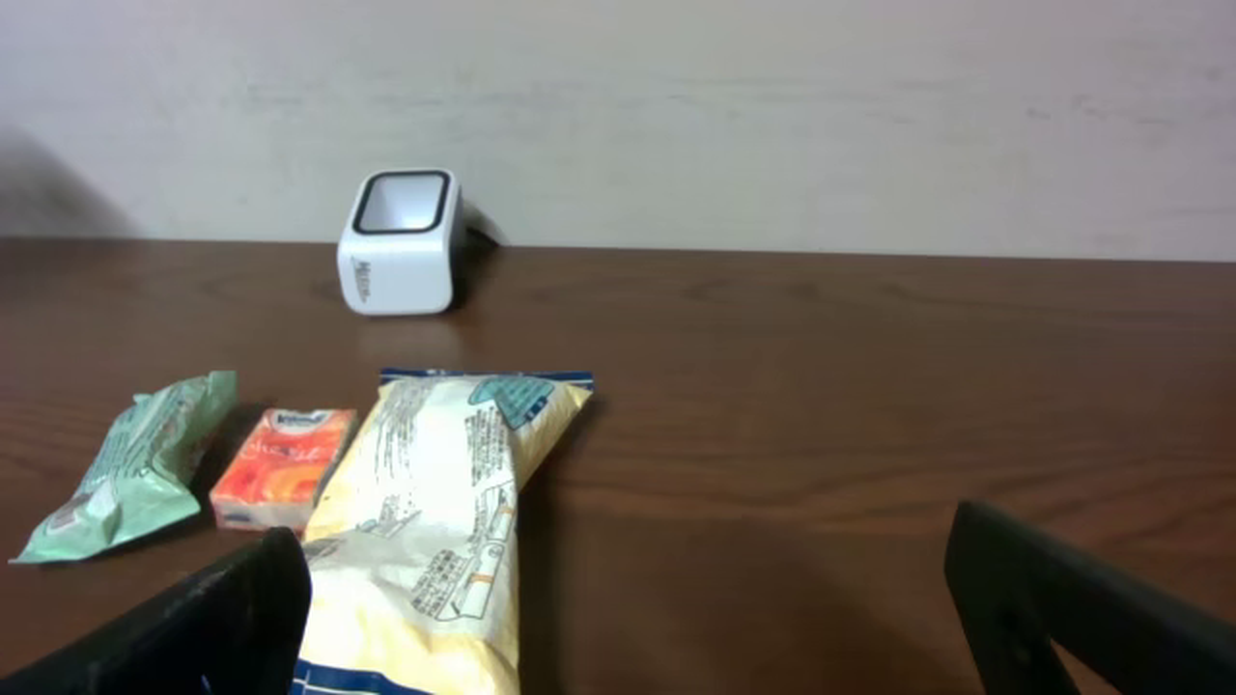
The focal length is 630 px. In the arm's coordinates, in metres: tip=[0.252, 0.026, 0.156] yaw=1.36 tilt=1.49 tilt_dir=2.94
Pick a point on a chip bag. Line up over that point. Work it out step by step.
Chip bag: pixel (410, 533)
Going straight down, the gripper lands: below the picture
Error right in the picture ≈ -0.088 m
Error up in the picture ≈ 0.123 m
Picture right, in the arm's axes = (cos(yaw), sin(yaw)) = (cos(1.36), sin(1.36)) = (0.209, 0.978)
Picture up, in the arm's axes = (-sin(yaw), cos(yaw)) = (-0.978, 0.209)
Move = error right * picture right + error up * picture up = -0.088 * (0.209, 0.978) + 0.123 * (-0.978, 0.209) = (-0.139, -0.060) m
New position = tip + move = (0.252, 0.026) + (-0.139, -0.060) = (0.113, -0.034) m
Distance to move = sqrt((-0.139)^2 + (-0.060)^2) = 0.151 m
Lined up to begin with (within 0.02 m)? 0.151 >= 0.02, so no
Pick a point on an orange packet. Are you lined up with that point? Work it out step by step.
Orange packet: pixel (294, 444)
Going straight down, the gripper lands: below the picture
Error right in the picture ≈ -0.173 m
Error up in the picture ≈ 0.195 m
Picture right, in the arm's axes = (cos(yaw), sin(yaw)) = (cos(1.36), sin(1.36)) = (0.209, 0.978)
Picture up, in the arm's axes = (-sin(yaw), cos(yaw)) = (-0.978, 0.209)
Move = error right * picture right + error up * picture up = -0.173 * (0.209, 0.978) + 0.195 * (-0.978, 0.209) = (-0.227, -0.128) m
New position = tip + move = (0.252, 0.026) + (-0.227, -0.128) = (0.025, -0.102) m
Distance to move = sqrt((-0.227)^2 + (-0.128)^2) = 0.261 m
Lined up (within 0.02 m)? 0.261 >= 0.02, so no
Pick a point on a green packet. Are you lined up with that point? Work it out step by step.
Green packet: pixel (130, 499)
Going straight down, the gripper lands: below the picture
Error right in the picture ≈ -0.235 m
Error up in the picture ≈ 0.155 m
Picture right, in the arm's axes = (cos(yaw), sin(yaw)) = (cos(1.36), sin(1.36)) = (0.209, 0.978)
Picture up, in the arm's axes = (-sin(yaw), cos(yaw)) = (-0.978, 0.209)
Move = error right * picture right + error up * picture up = -0.235 * (0.209, 0.978) + 0.155 * (-0.978, 0.209) = (-0.201, -0.197) m
New position = tip + move = (0.252, 0.026) + (-0.201, -0.197) = (0.051, -0.171) m
Distance to move = sqrt((-0.201)^2 + (-0.197)^2) = 0.281 m
Lined up (within 0.02 m)? 0.281 >= 0.02, so no
